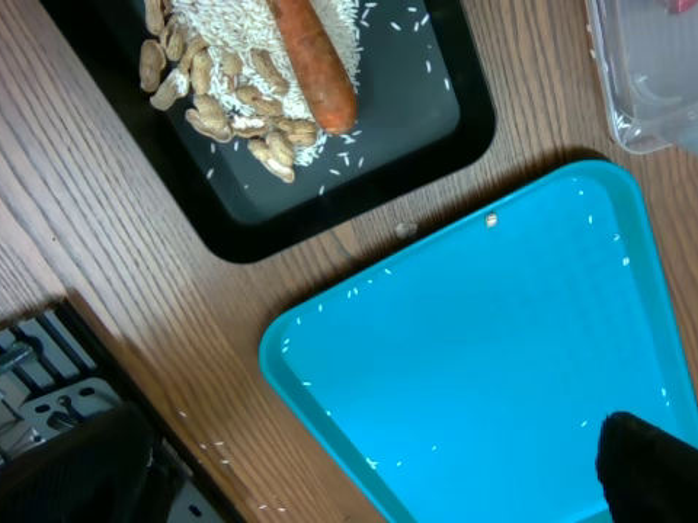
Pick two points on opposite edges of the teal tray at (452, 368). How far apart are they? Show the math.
True size ≈ 30.8 cm
Edge pixels: (343, 467), (669, 300)
Apparent size = sqrt((669 - 343)^2 + (467 - 300)^2) = 366 px
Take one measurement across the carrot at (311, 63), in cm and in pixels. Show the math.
True size ≈ 2.4 cm
Edge pixels: (294, 71), (336, 53)
Apparent size = sqrt((336 - 294)^2 + (71 - 53)^2) = 46 px
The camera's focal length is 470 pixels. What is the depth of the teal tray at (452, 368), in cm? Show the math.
Depth = focal length * true size / apparent size = 470 * 30.8 / 366 = 39.6 cm
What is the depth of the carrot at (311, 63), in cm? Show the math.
Depth = focal length * true size / apparent size = 470 * 2.4 / 46 = 24.5 cm
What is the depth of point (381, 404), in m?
0.400
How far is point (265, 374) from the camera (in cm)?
36.1
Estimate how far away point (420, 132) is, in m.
0.302
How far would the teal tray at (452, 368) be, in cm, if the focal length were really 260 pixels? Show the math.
Depth = focal length * true size / apparent size = 260 * 30.8 / 366 = 21.9 cm
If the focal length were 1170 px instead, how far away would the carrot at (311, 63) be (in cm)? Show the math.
Depth = focal length * true size / apparent size = 1170 * 2.4 / 46 = 61.0 cm
